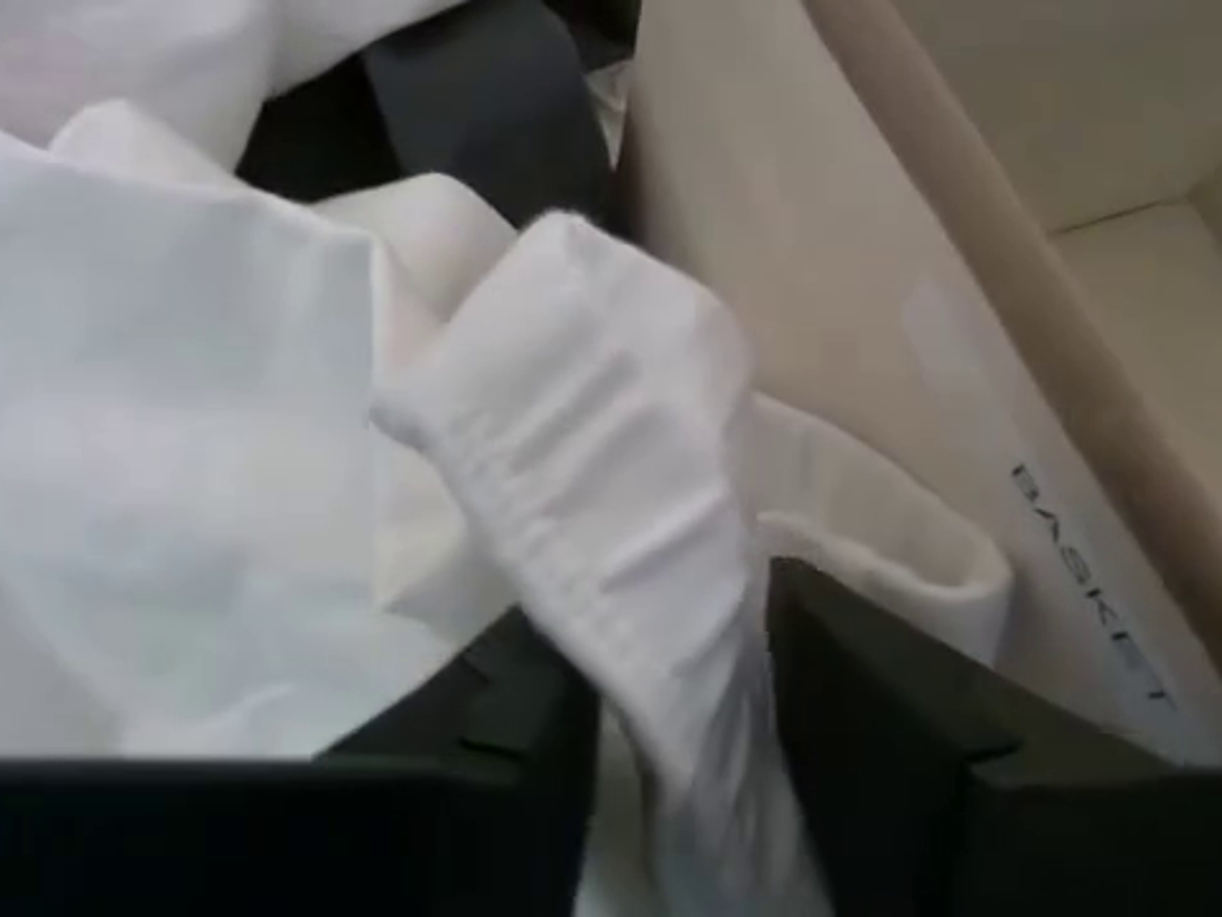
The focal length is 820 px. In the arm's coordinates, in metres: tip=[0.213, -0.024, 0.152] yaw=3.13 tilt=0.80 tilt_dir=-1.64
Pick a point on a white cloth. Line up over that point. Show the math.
White cloth: at (11, 62)
Where the gripper would land: (693, 594)
Error right in the picture ≈ -0.117 m
Error up in the picture ≈ 0.095 m
Picture right, in the arm's axes = (cos(yaw), sin(yaw)) = (cos(3.13), sin(3.13)) = (-1.000, 0.012)
Picture up, in the arm's axes = (-sin(yaw), cos(yaw)) = (-0.012, -1.000)
Move = error right × picture right + error up × picture up = -0.117 × (-1.000, 0.012) + 0.095 × (-0.012, -1.000) = (0.116, -0.096) m
New position = tip + move = (0.213, -0.024) + (0.116, -0.096) = (0.329, -0.120) m
Distance to move = √(0.116² + (-0.096)²) = 0.151 m
Lined up before the move (within 0.02 m)? 0.151 ≥ 0.02, so no
